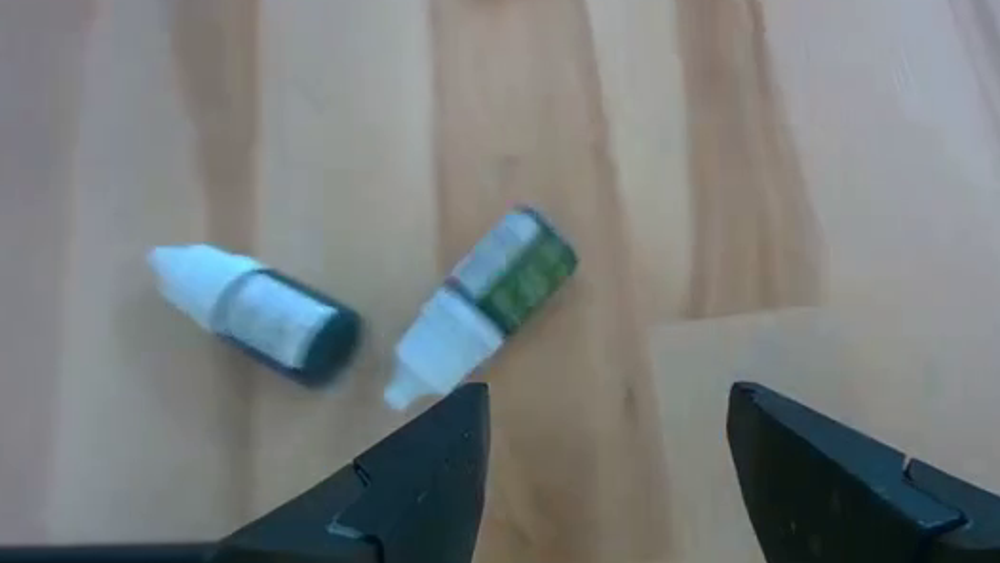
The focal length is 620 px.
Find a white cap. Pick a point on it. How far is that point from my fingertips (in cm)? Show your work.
Where the fingertips would meet: at (623, 419), depth ≈ 10.9 cm
White cap: at (196, 269), depth ≈ 13.0 cm
Ahead = object depth - fingertip depth = 13.0 - 10.9 = 2.1 cm
Right of the fingertips ≈ -8.8 cm
Down from the fingertips ≈ -2.8 cm
Total distance = √(ahead² + right² + down²) = √(2.1² + (-8.8)² + (-2.8)²) = 9.5 cm
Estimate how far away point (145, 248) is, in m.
0.15
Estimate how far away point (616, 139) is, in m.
0.15
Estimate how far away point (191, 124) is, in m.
0.16
